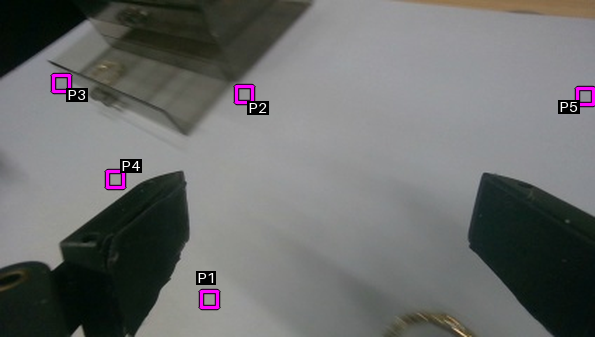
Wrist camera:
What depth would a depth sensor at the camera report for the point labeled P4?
0.249 m

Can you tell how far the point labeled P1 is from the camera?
0.174 m

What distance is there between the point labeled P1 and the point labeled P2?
0.170 m

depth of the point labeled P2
0.270 m

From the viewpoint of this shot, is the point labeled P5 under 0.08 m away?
no

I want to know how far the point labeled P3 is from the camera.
0.370 m

